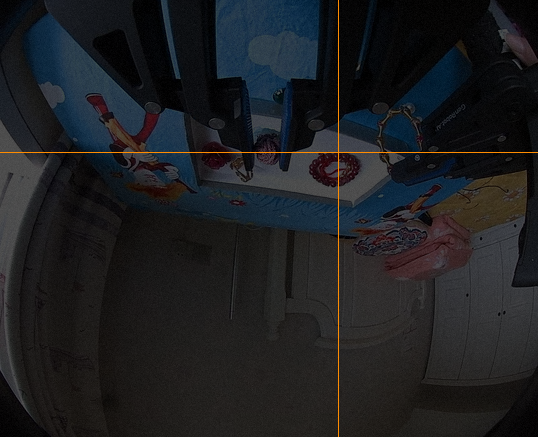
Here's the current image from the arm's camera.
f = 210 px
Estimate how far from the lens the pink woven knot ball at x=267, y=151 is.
Estimated at 10.9 centimeters.
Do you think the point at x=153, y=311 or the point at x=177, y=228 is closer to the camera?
Pretty sure it's the point at x=153, y=311.
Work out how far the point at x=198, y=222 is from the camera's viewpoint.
87.2 centimeters, roughly.
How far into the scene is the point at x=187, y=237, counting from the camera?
Depth: 83.6 centimeters.
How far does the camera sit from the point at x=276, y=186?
It's about 35.8 centimeters away.
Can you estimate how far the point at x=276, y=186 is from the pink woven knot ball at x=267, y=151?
About 25.0 centimeters.
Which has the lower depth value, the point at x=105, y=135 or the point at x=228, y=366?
I'd say the point at x=105, y=135.
